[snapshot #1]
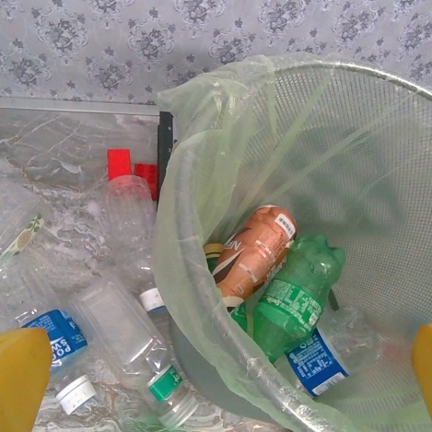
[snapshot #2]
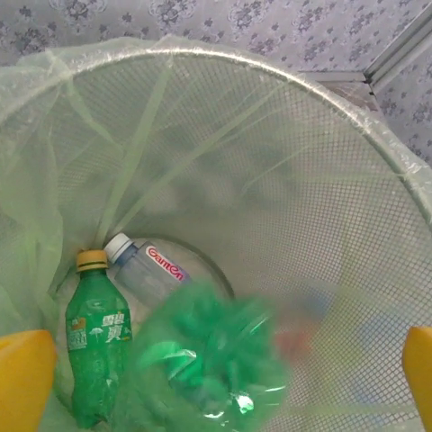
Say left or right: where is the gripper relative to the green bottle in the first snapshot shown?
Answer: left
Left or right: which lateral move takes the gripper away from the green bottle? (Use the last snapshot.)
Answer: right
